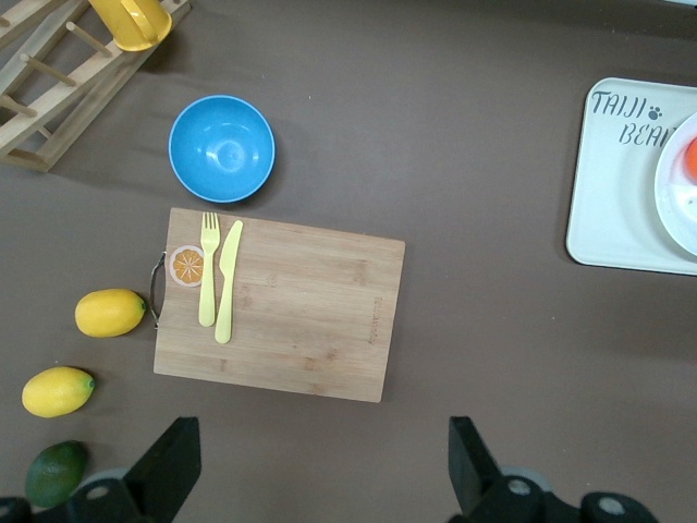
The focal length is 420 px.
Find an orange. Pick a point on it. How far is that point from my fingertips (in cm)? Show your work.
Where the fingertips would meet: pixel (325, 425), depth ~ 16.4 cm
Orange: pixel (187, 258), depth ~ 58.2 cm
Ahead = object depth - fingertip depth = 58.2 - 16.4 = 41.8 cm
Right of the fingertips ~ -21.7 cm
Down from the fingertips ~ -7.2 cm
Total distance = sqrt(ahead**2 + right**2 + down**2) = sqrt(41.8**2 + (-21.7)**2 + (-7.2)**2) = 47.6 cm
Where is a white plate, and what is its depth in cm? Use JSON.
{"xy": [676, 190], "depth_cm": 61.1}
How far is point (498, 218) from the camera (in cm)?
60.9
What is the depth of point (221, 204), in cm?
59.3
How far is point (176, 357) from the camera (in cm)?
59.7
